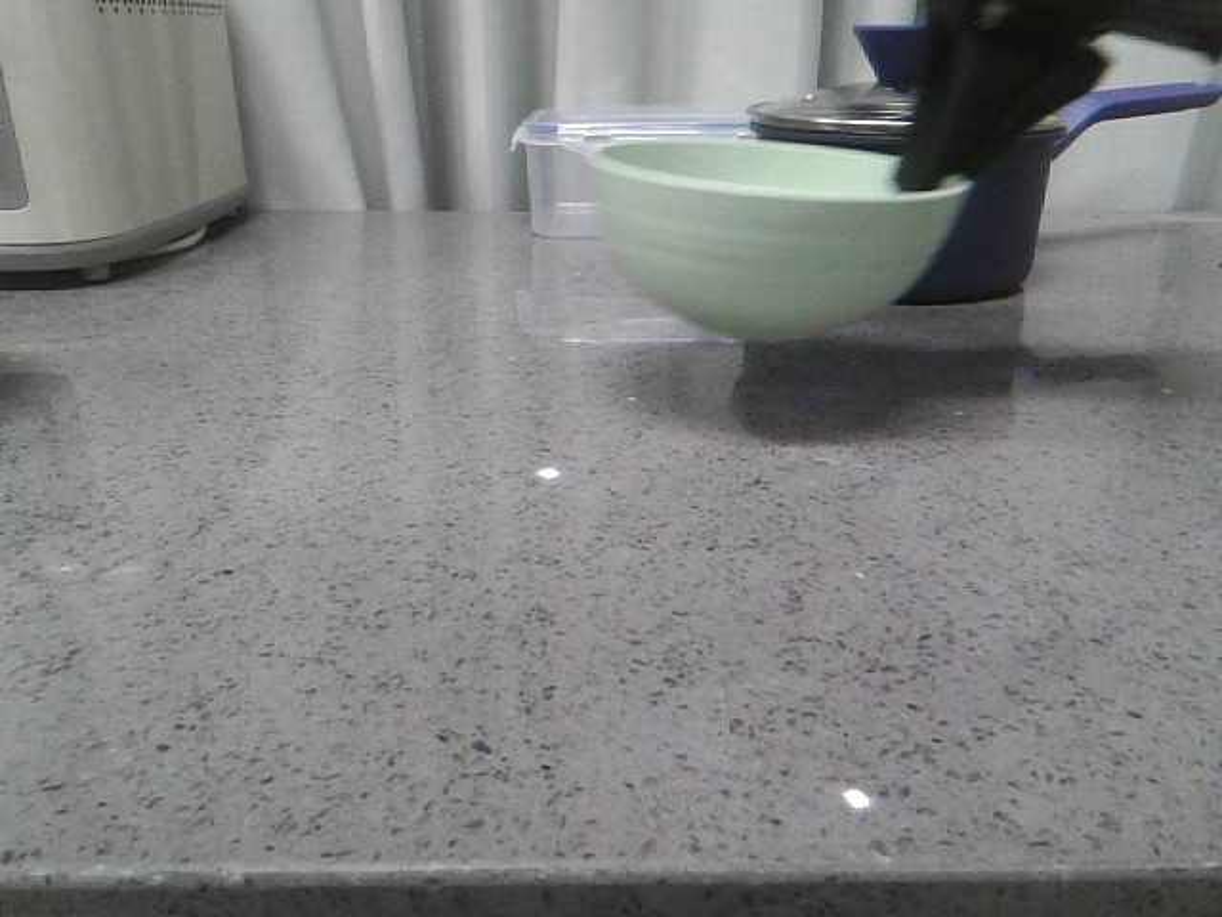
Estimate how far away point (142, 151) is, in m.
0.537
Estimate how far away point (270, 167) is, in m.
0.737
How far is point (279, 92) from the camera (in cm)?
71.0
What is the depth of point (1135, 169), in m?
0.754
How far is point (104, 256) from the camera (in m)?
0.519
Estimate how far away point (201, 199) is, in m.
0.610
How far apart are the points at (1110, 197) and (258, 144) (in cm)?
68.2
